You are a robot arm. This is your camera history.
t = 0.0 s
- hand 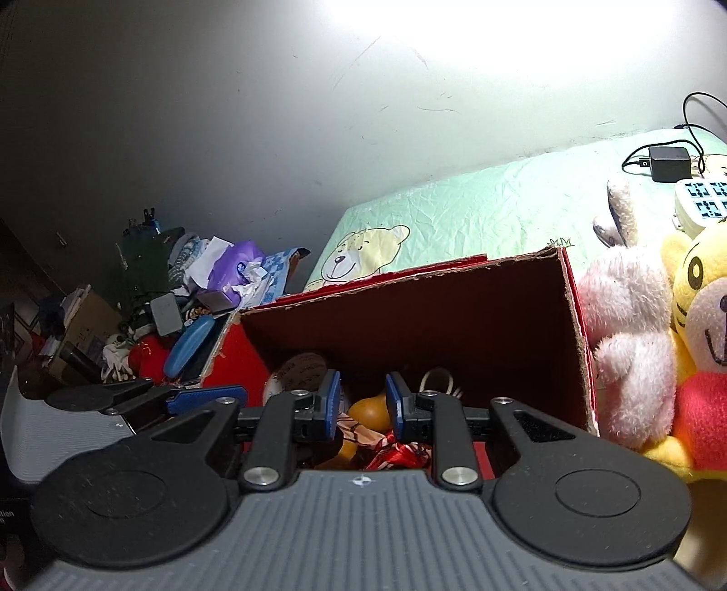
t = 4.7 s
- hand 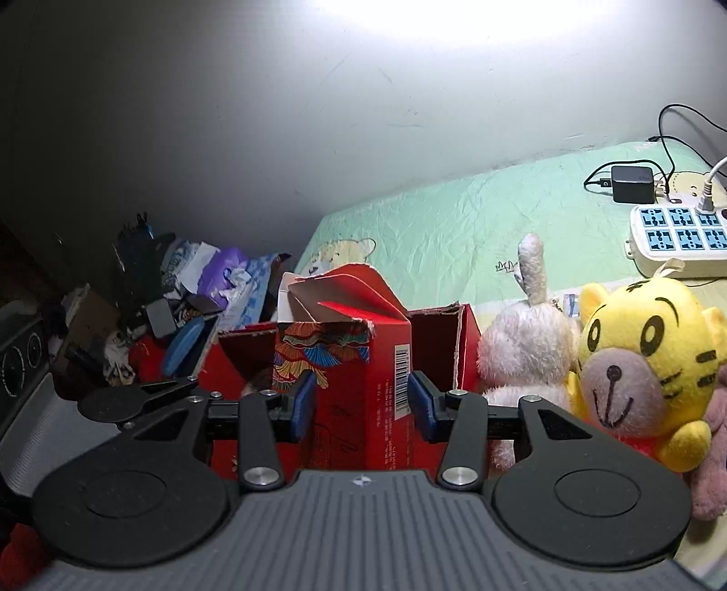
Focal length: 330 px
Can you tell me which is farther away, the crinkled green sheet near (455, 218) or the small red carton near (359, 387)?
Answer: The crinkled green sheet.
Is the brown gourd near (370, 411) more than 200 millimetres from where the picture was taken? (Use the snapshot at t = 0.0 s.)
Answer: Yes.
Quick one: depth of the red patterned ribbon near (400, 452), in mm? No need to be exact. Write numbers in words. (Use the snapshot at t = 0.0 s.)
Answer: Two hundred thirty-five millimetres.
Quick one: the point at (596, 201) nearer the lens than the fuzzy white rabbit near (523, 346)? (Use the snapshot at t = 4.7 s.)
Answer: No.
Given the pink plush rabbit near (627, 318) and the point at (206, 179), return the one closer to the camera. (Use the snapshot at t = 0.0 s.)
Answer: The pink plush rabbit near (627, 318).
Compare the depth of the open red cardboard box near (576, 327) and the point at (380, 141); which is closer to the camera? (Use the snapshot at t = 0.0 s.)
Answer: The open red cardboard box near (576, 327).
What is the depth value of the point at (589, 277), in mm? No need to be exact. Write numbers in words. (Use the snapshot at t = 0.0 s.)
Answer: One hundred seventy-eight millimetres.
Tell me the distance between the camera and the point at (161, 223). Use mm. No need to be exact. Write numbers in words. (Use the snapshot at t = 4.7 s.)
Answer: Nine hundred twenty-two millimetres.
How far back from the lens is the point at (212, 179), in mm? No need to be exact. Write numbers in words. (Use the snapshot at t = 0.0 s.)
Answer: Seven hundred thirty-seven millimetres.
